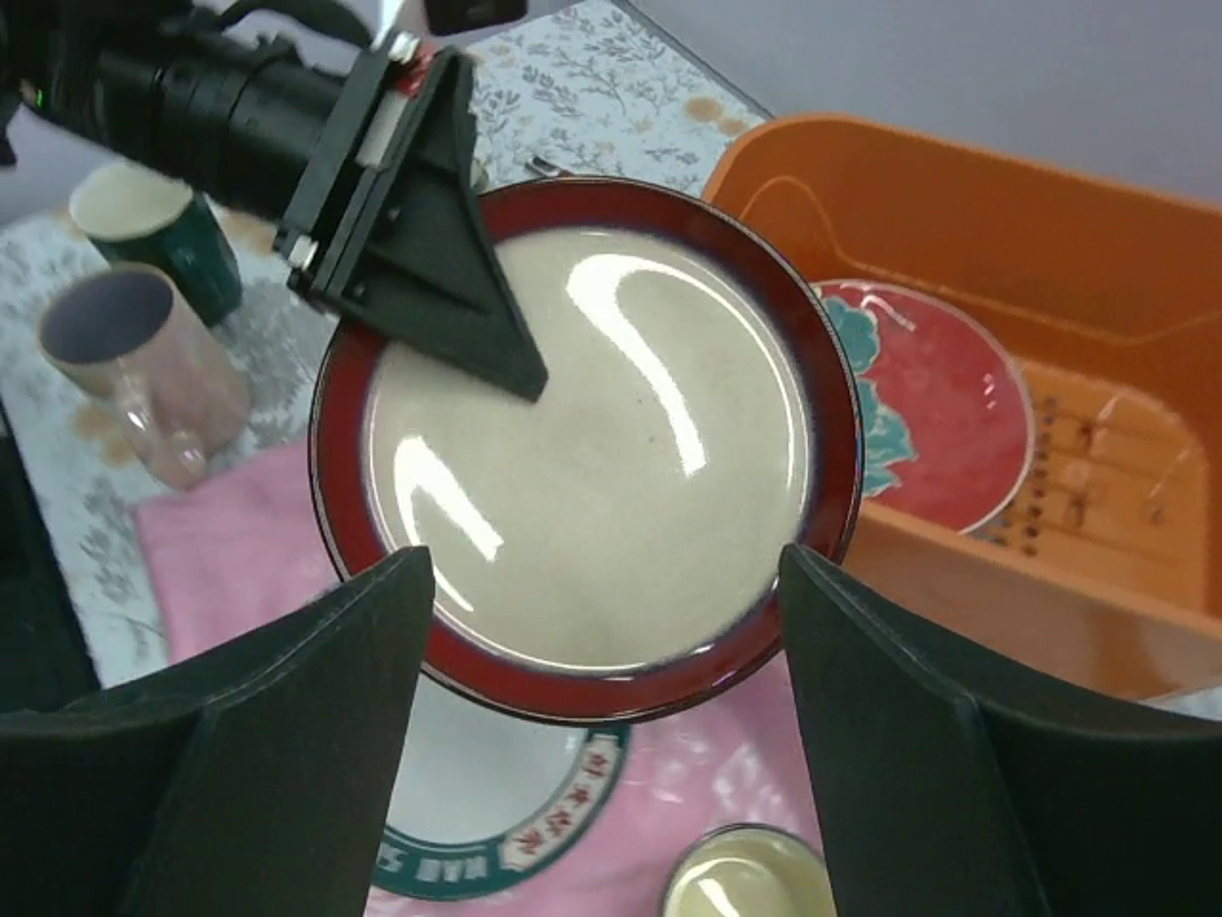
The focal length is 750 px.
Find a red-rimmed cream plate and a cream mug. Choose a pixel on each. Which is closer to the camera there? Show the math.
Red-rimmed cream plate: pixel (604, 524), depth ≈ 28.0 cm
Cream mug: pixel (121, 333), depth ≈ 50.4 cm
Compare the depths: 28.0 < 50.4
Closer to the camera: red-rimmed cream plate
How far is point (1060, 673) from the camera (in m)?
0.418
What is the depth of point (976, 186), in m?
0.472
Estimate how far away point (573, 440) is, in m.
0.285
